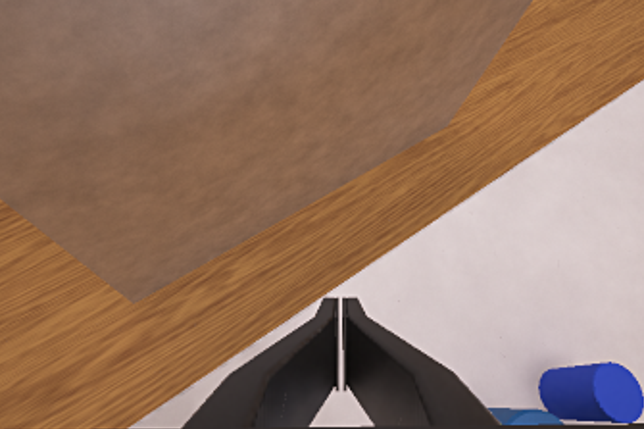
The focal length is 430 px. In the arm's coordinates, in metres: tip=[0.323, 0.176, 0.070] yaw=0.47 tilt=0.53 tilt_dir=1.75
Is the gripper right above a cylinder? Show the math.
Cylinder: pixel (593, 393)
Spot straight below the gripper: (303, 363)
Offset right in the image: about 0.150 m
Offset up in the image: about -0.018 m
Image right, in the arm's axes = (cos(yaw), sin(yaw)) = (cos(0.47), sin(0.47)) = (0.892, 0.453)
Image up, in the arm's axes = (-sin(yaw), cos(yaw)) = (-0.453, 0.892)
Move = offset right * image right + offset up * image up = 0.150 * (0.892, 0.453) + (-0.018) * (-0.453, 0.892) = (0.142, 0.052) m
Goal = tip + move = (0.323, 0.176) + (0.142, 0.052) = (0.465, 0.228) m
Length of the move = sqrt(0.142^2 + 0.052^2) = 0.151 m
Lined up (within 0.02 m)? 0.151 >= 0.02, so no
